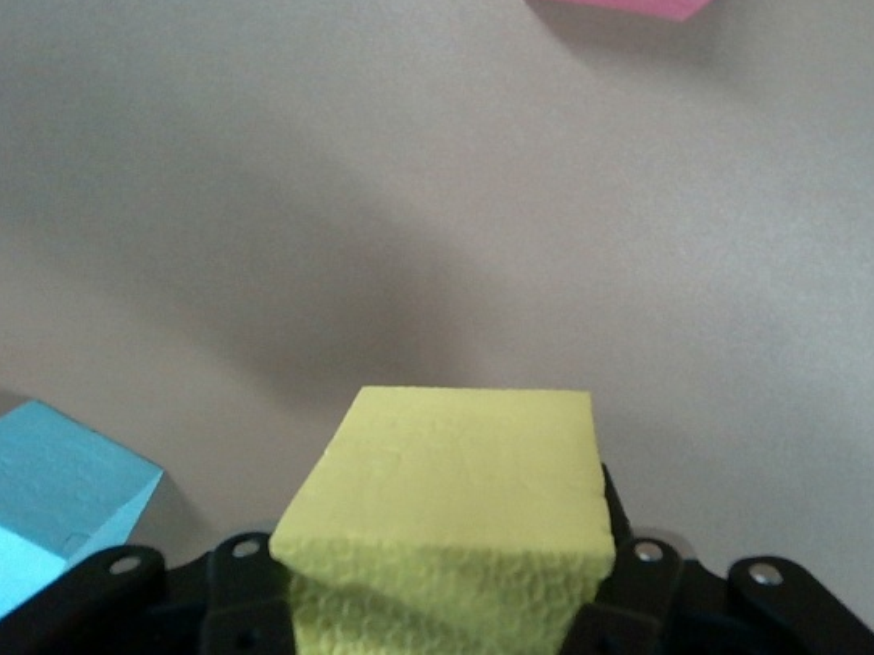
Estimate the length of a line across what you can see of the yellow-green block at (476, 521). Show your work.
Actual span ≈ 6.0 cm
Endpoints: (281, 521), (608, 521)
Span in the image = 608 − 281 = 327 px
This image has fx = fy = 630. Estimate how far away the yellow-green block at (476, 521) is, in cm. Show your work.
Depth = focal length × actual span ÷ span in the image = 630 × 6.0 ÷ 327 = 11.6 cm
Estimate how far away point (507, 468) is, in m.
0.128
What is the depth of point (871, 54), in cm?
22.2
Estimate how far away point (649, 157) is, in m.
0.232
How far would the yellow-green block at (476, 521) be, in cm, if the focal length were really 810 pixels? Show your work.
Depth = focal length × actual span ÷ span in the image = 810 × 6.0 ÷ 327 = 14.9 cm
